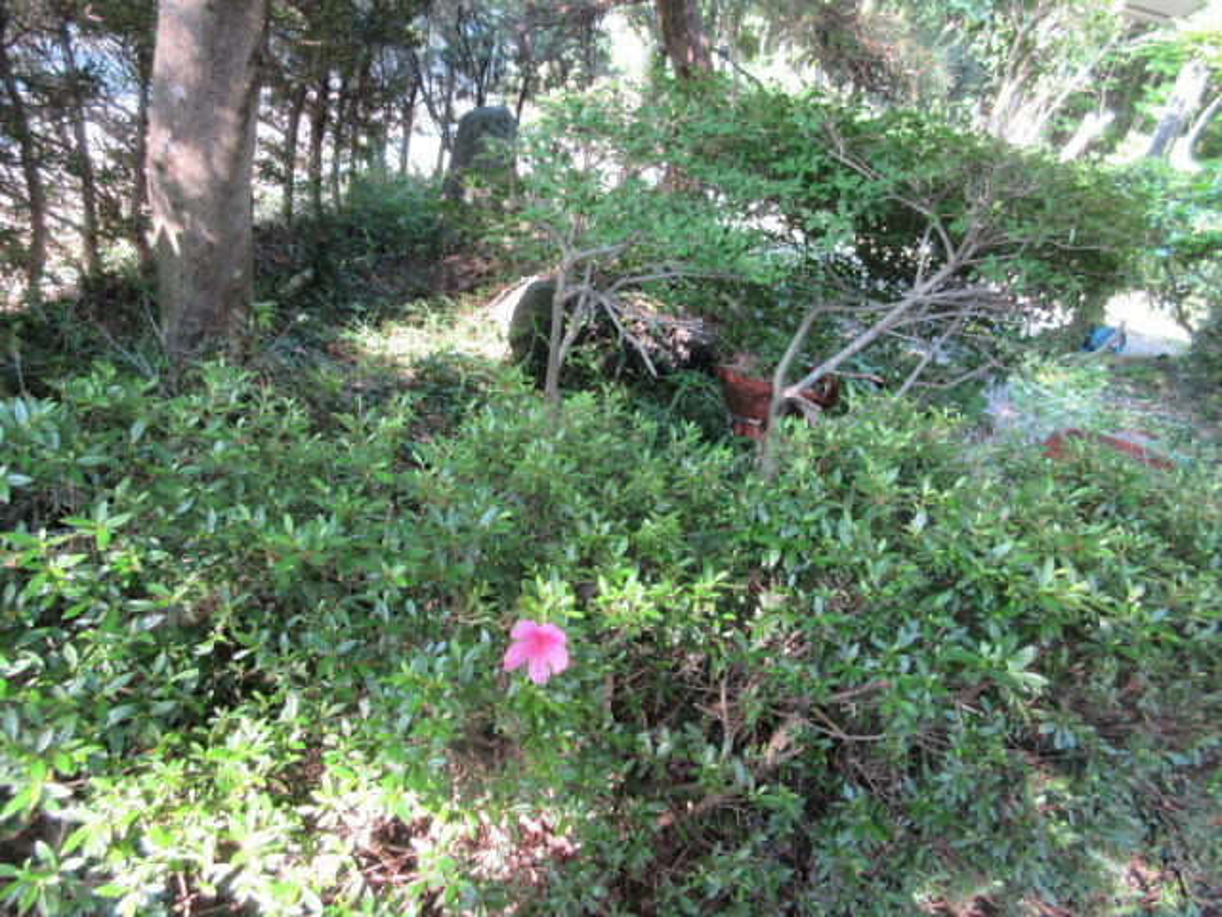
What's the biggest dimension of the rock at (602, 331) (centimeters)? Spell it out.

sixty-five centimetres

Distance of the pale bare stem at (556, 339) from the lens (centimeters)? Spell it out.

one hundred eighty-eight centimetres

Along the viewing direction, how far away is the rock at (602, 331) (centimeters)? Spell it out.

two hundred sixty-four centimetres

